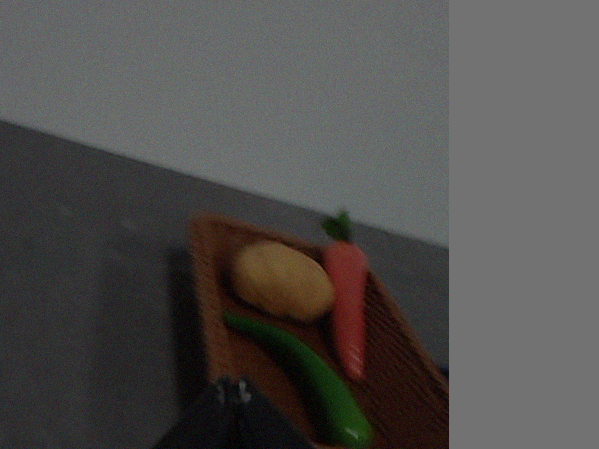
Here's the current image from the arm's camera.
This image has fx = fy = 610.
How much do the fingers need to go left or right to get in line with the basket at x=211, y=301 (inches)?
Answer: Left: 0.6 inches
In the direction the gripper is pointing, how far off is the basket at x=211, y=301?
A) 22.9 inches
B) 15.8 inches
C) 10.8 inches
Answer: C
